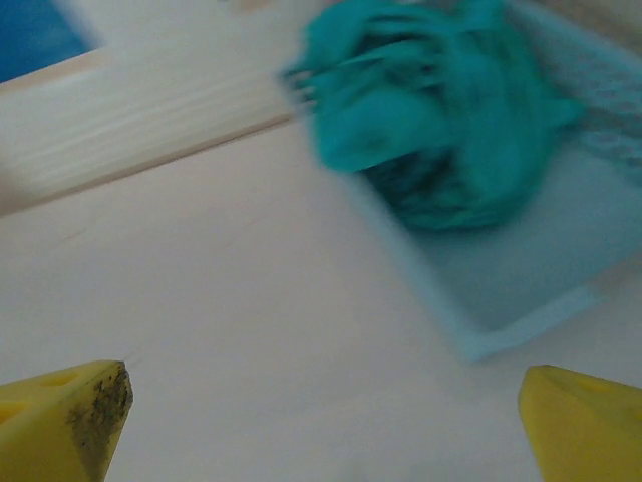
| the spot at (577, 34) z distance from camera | 28.8cm |
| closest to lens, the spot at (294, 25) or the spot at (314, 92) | The spot at (314, 92) |
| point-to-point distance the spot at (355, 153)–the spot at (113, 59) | 25.8cm |
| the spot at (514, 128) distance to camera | 28.0cm |
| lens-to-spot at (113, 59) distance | 35.9cm |
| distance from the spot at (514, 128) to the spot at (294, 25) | 22.4cm |
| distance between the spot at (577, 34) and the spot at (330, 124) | 19.7cm |
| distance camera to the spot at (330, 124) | 27.0cm |
